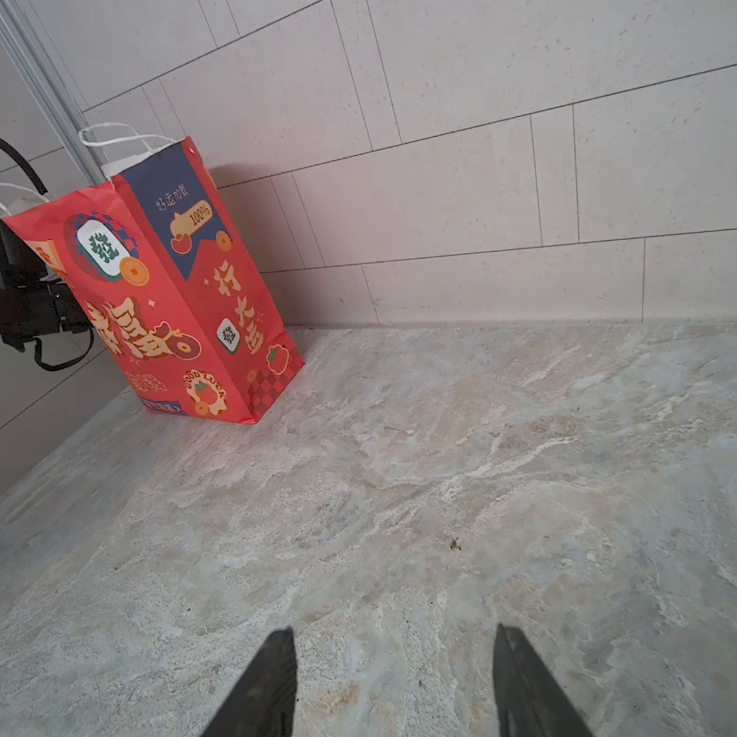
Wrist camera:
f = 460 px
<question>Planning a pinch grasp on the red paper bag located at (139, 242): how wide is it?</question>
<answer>Around 198mm, I'd say.</answer>
